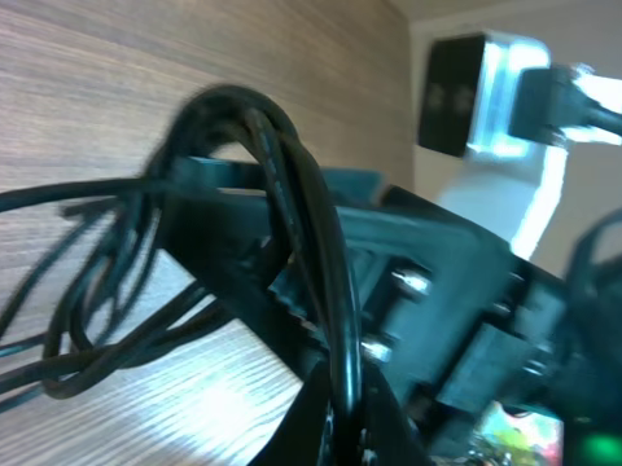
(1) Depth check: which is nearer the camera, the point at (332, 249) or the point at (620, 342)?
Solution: The point at (332, 249)
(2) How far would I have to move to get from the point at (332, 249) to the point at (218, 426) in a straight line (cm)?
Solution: 42.3cm
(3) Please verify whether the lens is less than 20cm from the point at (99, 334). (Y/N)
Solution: N
